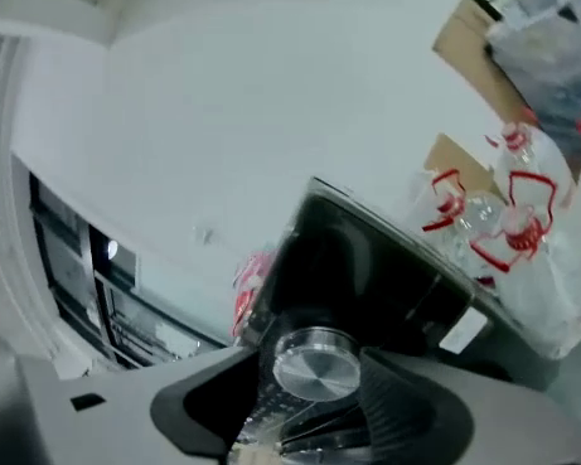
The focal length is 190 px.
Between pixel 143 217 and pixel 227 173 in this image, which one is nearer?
pixel 227 173

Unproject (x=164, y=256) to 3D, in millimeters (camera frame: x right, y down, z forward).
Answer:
(-759, 127, 1039)

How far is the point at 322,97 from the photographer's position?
700 millimetres

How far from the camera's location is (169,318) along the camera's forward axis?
1.648 metres

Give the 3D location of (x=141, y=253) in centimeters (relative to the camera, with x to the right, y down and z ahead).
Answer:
(-93.9, 11.1, 104.3)

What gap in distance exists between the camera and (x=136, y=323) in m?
1.854

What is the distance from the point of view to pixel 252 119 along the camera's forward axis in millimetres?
758

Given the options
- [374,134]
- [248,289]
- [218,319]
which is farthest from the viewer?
[218,319]

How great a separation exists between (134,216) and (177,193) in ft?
1.226

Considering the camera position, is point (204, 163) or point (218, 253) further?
point (218, 253)

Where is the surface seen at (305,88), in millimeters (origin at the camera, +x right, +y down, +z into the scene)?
(52, -592, 696)

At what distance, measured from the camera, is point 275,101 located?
726mm

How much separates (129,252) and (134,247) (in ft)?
2.608

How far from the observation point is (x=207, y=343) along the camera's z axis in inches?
65.28

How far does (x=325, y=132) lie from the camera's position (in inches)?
29.22

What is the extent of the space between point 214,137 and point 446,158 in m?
1.007

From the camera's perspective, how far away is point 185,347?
1810 mm

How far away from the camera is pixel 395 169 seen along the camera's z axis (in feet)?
2.433

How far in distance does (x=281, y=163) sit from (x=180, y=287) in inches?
55.80

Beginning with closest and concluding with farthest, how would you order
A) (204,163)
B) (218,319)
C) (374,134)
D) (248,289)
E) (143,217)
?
(248,289) < (374,134) < (204,163) < (143,217) < (218,319)

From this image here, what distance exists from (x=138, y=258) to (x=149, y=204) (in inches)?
36.72

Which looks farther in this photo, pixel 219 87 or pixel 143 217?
pixel 143 217

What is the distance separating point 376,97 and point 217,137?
0.693m
